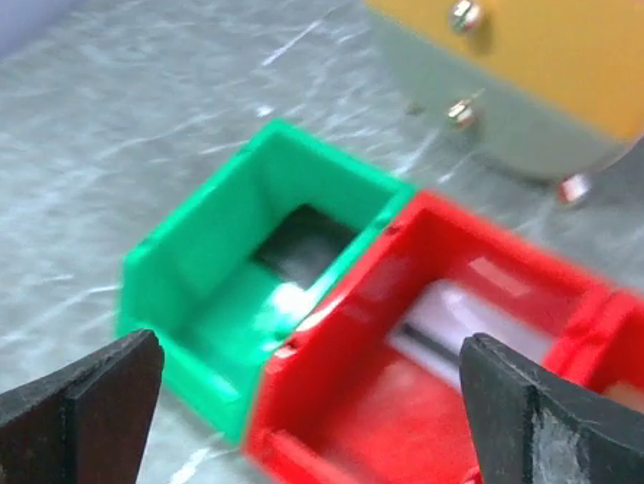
### From the camera, how far is the point at (171, 463)?
a. 0.351 meters b. 0.543 meters c. 0.226 meters
a

### From the camera, how far is the point at (511, 195)?
a. 0.424 meters b. 0.091 meters c. 0.152 meters d. 0.254 meters
a

### From the camera, how far is the point at (342, 346)?
a. 0.327 meters b. 0.231 meters
a

### From the camera, how far is the point at (527, 399)?
a. 0.283 meters b. 0.055 meters c. 0.094 meters d. 0.164 meters
c

### From the camera, how far is the point at (171, 288)?
a. 0.373 meters b. 0.253 meters
a

